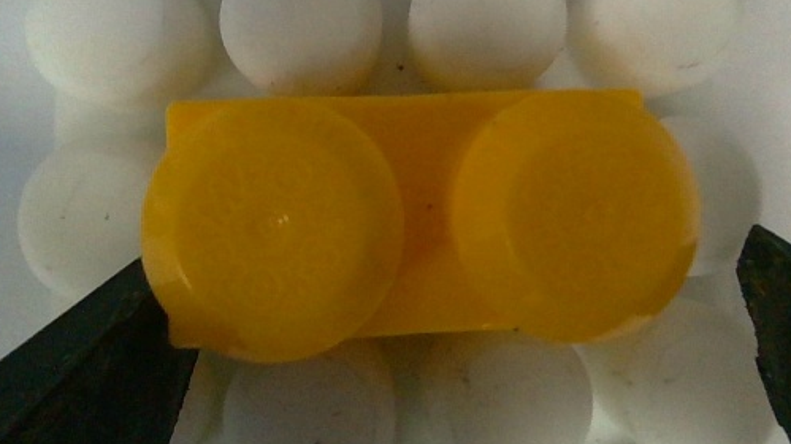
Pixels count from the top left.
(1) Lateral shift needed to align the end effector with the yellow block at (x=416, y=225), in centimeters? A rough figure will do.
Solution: left by 1 centimetre
